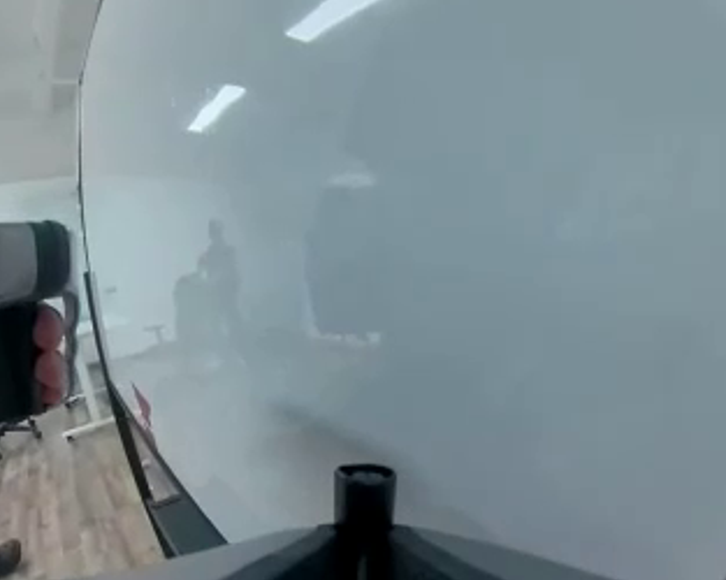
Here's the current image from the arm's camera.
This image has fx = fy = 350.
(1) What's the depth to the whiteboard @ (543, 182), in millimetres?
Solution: 84 millimeters
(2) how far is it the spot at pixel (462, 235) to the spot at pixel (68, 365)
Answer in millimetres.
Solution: 171 millimeters
